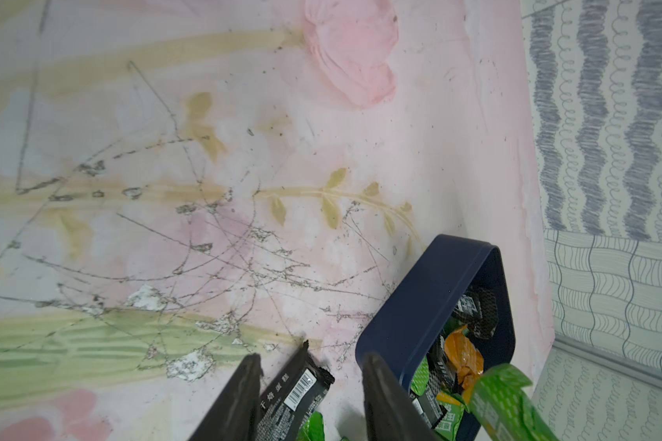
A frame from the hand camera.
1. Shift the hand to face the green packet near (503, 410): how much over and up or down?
right 10.4 centimetres; down 6.2 centimetres
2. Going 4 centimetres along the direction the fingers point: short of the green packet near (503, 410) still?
no
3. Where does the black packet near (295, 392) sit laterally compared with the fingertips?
left 1.3 centimetres
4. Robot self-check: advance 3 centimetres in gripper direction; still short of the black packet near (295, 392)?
yes
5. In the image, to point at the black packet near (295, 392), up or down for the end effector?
down
